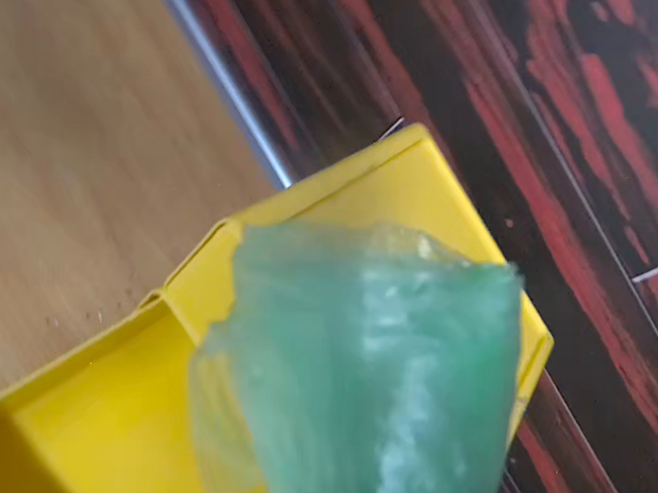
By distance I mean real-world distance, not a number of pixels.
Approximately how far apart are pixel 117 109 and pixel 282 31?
186 millimetres

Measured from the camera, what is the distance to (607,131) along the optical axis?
0.434 metres

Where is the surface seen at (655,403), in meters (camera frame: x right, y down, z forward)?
(0.299, 0.134, 0.465)

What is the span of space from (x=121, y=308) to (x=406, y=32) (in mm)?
335

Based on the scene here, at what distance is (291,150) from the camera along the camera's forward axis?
0.641 metres

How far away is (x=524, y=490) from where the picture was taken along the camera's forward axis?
57.9 centimetres

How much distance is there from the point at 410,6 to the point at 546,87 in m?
0.139

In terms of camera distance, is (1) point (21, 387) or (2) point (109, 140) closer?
(1) point (21, 387)

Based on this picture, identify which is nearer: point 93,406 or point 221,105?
point 93,406

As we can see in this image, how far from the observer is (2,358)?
14.54 inches

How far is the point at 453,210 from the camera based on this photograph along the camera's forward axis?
37.7cm

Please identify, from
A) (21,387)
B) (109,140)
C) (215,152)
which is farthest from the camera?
(215,152)

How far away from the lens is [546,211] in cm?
48.0

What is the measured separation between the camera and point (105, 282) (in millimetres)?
441

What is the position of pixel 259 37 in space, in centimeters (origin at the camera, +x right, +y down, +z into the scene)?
(-7.2, -20.4, 62.3)

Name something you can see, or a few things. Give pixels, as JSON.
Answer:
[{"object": "held green roll", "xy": [369, 433]}]

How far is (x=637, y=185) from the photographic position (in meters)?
0.431

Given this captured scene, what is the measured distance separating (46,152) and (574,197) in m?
0.436
